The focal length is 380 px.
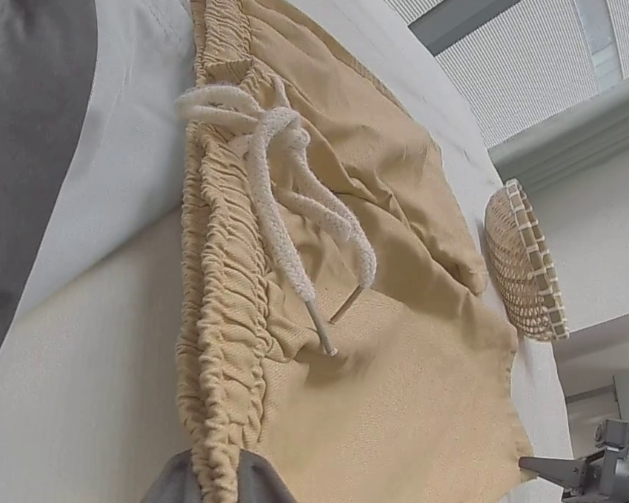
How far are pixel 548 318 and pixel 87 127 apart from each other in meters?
0.626

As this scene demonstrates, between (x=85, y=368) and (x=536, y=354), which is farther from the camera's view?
(x=536, y=354)

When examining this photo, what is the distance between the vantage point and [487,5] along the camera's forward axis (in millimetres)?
1235

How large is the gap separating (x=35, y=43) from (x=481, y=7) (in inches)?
62.53

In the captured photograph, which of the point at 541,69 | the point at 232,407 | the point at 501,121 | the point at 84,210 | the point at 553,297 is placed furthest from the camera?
the point at 501,121

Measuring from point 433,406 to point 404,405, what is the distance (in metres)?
0.041

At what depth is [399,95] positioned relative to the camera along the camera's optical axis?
1.800ft

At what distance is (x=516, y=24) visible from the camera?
51.47 inches

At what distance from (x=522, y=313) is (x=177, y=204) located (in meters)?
0.570

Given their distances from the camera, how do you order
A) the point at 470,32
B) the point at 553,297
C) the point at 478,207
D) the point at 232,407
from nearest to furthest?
the point at 232,407 < the point at 553,297 < the point at 478,207 < the point at 470,32

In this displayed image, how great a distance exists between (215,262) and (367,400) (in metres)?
0.142

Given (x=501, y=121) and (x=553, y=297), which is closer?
(x=553, y=297)

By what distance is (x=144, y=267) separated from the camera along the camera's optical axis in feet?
0.445

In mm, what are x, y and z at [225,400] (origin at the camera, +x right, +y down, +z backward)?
(-20, 35, -85)

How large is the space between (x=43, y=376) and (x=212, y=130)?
0.324 ft

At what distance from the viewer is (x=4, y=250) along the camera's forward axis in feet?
0.226

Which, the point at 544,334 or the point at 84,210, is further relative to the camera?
the point at 544,334

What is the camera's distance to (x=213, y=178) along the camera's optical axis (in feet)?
0.382

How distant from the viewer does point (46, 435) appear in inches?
3.35

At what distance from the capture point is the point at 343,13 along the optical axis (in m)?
0.517

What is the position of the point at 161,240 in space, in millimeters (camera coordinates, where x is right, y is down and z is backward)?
(-61, -5, -146)

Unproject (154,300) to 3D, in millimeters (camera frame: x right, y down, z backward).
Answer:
(-59, 19, -134)

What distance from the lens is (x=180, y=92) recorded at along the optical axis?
167 mm
